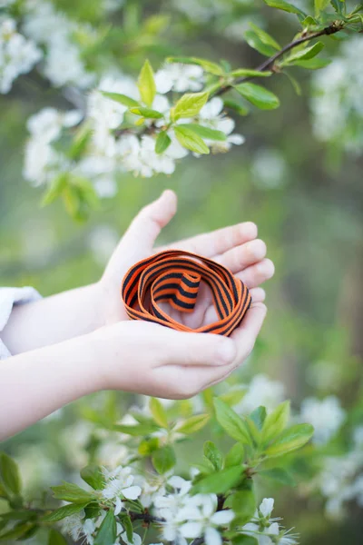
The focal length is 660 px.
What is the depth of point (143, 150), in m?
0.469
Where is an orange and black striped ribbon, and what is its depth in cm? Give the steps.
Location: (183, 291)
Edge pixels: (122, 282), (250, 301)
Span in the image = √((250 - 122)² + (301 - 282)²) = 129 px
True span ≈ 9.3 cm
Distance from the camera = focal length × true span / span in the image = 660 × 9.3 / 129 = 47.6 cm
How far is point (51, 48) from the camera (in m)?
0.618
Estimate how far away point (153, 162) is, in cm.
47.2
